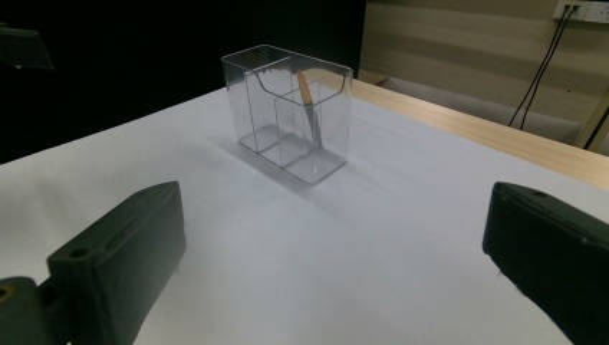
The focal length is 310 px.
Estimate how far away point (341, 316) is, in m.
0.199
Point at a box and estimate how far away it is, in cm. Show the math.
Pixel: (287, 88)
Endpoints: (281, 167), (288, 50)
Span in the image = sqrt((288 - 281)**2 + (167 - 50)**2) = 117 px
Real span ~ 11.6 cm
Depth = focal length * real span / span in the image = 310 * 11.6 / 117 = 30.7 cm
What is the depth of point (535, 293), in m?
0.074
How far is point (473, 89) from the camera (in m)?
1.391
